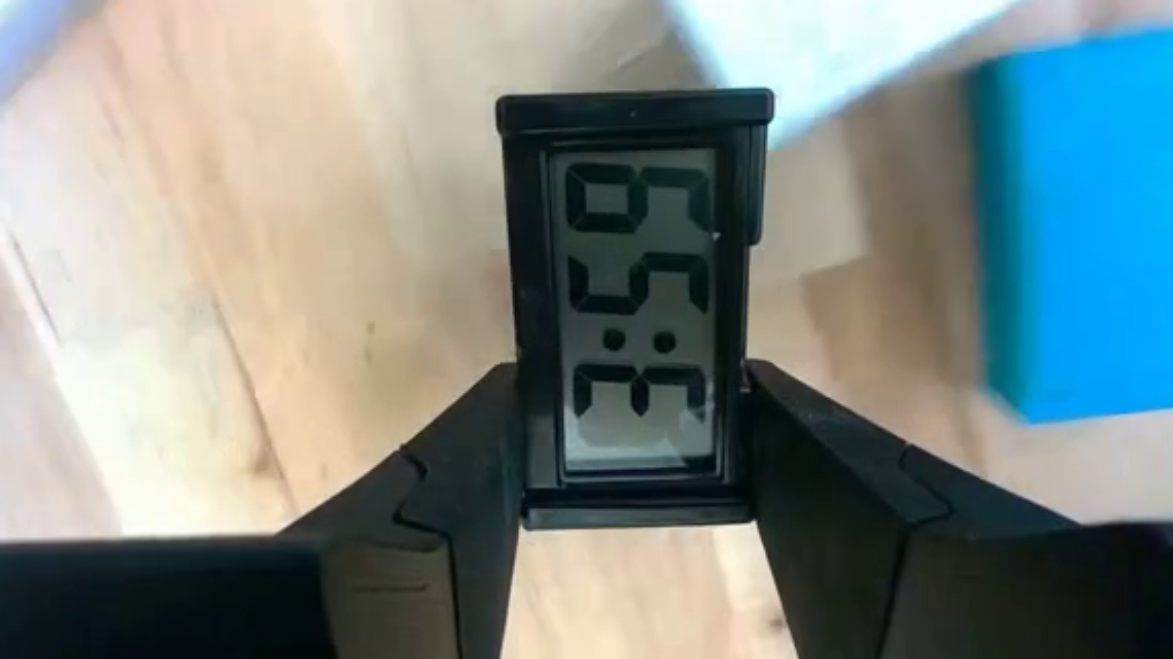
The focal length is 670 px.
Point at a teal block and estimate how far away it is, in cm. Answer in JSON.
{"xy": [1110, 229], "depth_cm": 10.7}
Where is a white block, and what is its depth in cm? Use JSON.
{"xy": [852, 3], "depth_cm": 9.8}
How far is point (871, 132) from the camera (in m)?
0.12
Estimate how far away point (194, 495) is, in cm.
15.8
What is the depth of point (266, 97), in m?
0.14
